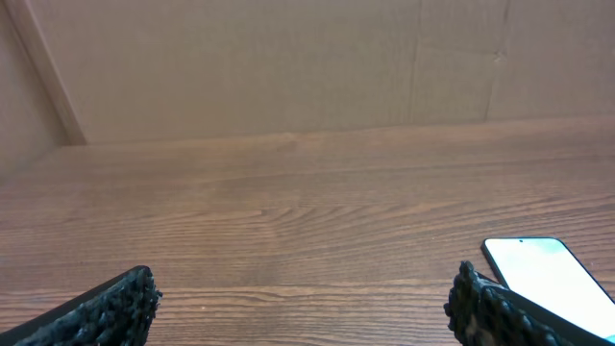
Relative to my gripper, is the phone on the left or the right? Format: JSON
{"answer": "right"}

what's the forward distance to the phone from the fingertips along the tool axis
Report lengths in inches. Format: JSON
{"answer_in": 5.8}

